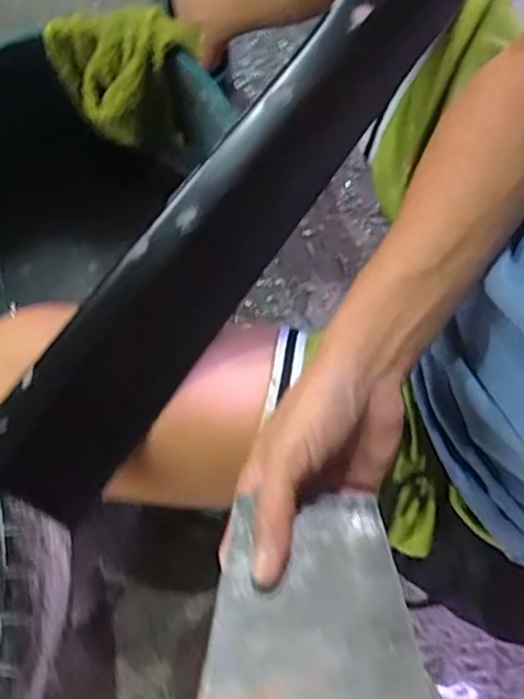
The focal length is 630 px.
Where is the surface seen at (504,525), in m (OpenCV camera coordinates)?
(0.162, 0.115, 0.447)

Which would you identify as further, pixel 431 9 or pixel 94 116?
pixel 94 116

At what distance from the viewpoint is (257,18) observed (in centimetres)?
71.7

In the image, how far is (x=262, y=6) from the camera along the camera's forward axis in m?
0.700

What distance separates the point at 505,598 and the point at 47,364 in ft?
1.298

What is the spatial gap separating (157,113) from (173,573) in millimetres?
522

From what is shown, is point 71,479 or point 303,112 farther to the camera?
point 303,112

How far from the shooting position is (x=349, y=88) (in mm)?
432

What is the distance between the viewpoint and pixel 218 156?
40.9cm

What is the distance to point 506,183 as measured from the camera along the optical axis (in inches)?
14.65

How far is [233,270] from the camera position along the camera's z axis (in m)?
0.420

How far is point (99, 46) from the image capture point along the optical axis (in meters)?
0.567

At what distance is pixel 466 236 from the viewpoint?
36.7 centimetres

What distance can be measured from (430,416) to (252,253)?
171mm

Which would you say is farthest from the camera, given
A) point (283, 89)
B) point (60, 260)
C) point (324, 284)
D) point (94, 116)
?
point (324, 284)

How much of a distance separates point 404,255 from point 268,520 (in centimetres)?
16.7

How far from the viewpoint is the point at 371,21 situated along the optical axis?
0.440 metres

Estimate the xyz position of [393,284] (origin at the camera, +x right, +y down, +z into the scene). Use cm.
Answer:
(7.5, -3.8, 36.3)

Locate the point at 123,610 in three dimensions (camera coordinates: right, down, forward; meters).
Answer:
(-0.161, 0.296, 0.772)

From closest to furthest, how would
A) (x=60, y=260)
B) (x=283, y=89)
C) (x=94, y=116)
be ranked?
(x=283, y=89)
(x=94, y=116)
(x=60, y=260)

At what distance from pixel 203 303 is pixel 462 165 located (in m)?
0.182

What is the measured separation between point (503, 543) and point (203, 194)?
0.308m

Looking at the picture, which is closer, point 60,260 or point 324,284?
point 60,260
